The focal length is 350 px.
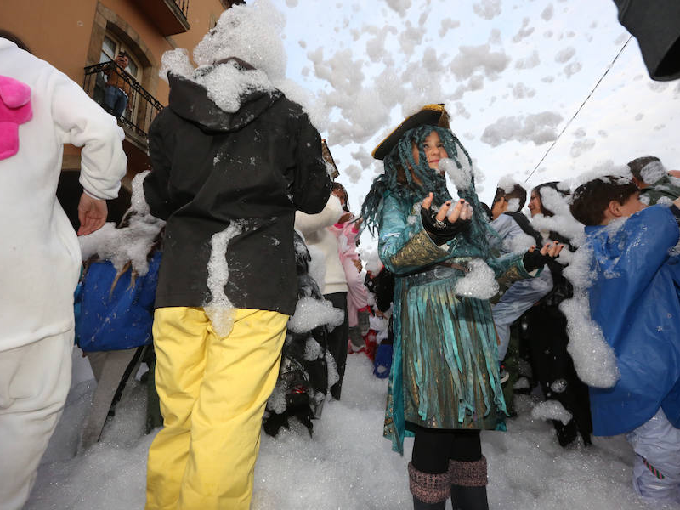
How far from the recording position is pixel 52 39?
603 cm

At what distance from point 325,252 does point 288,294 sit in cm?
143

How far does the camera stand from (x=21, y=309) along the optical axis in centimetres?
107

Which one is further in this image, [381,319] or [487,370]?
[381,319]

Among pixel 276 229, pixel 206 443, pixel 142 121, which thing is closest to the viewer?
pixel 206 443

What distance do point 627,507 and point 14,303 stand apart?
2786mm

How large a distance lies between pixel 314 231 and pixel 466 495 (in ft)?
5.43

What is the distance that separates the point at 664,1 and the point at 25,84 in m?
1.61

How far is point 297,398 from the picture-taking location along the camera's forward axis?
2070 mm

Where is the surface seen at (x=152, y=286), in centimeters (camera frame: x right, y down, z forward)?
(-104, 18, 195)

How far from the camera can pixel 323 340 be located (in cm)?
220

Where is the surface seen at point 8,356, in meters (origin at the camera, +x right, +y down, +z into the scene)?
(-0.99, 0.30, 1.05)

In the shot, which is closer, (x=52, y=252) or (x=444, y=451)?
(x=52, y=252)

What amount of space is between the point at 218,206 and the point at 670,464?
94.0 inches

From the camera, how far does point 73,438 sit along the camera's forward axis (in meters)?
2.20

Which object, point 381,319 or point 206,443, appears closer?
point 206,443

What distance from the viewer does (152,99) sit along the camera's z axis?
854cm

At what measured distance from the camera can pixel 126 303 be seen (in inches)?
74.4

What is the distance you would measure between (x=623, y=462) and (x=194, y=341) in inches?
108

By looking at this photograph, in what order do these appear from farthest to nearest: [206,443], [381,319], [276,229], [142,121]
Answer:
[142,121] → [381,319] → [276,229] → [206,443]

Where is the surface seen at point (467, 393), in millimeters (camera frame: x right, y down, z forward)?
(480, 523, 1339)

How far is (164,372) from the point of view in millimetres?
1289

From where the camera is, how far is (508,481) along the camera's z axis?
6.77 ft
